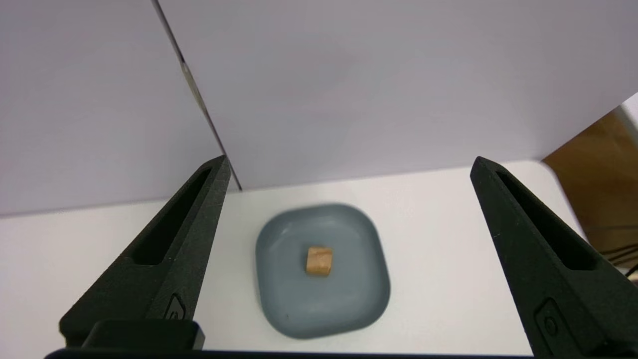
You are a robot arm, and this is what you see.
[request] teleop here, will the grey-blue dish fit between the pads at 6 centimeters open?
[reply] nope
[request] Measure how far the tiny light-brown wooden cube seen at (320, 253) and the grey-blue dish seen at (315, 307) are from each other. Answer in centimetres. Round it.
[reply] 6
[request] How far into the scene is the grey-blue dish, counting from the camera? Answer in centimetres. Round it.
[reply] 34
